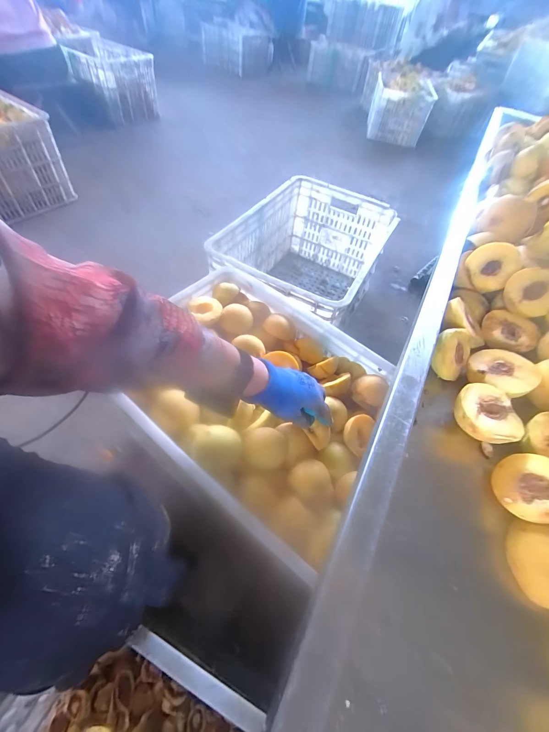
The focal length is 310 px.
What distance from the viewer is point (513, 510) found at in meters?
0.27

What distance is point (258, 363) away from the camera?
0.39m

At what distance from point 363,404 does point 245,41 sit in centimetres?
241.6

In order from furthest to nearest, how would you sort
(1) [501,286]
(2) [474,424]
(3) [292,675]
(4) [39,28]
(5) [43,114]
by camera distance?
(4) [39,28] > (5) [43,114] > (1) [501,286] > (2) [474,424] > (3) [292,675]

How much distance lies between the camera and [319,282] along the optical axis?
1106mm

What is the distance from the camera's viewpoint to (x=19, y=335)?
19.5 centimetres

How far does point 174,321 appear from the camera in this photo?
305 millimetres

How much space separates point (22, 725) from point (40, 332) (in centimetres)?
47.0

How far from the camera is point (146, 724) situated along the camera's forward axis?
0.40 metres

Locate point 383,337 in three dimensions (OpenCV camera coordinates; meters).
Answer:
(0.356, -0.094, 1.003)

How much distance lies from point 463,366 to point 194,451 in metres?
0.38

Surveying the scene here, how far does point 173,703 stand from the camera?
1.370ft

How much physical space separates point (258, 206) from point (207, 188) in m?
0.64

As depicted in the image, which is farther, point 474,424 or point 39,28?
point 39,28

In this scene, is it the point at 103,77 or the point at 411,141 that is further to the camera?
the point at 411,141

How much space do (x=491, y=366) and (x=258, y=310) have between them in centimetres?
42.5

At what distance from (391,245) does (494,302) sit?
0.97 meters

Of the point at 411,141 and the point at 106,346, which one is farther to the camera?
the point at 411,141

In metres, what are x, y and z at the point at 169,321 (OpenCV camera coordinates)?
(-0.103, -0.044, 0.300)

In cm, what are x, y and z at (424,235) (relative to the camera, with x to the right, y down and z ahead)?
(64.2, -55.9, 130.9)

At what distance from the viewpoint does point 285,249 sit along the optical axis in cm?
115.6

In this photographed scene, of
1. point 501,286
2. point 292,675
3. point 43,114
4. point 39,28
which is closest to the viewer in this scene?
point 292,675

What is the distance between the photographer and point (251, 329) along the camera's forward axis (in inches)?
23.93
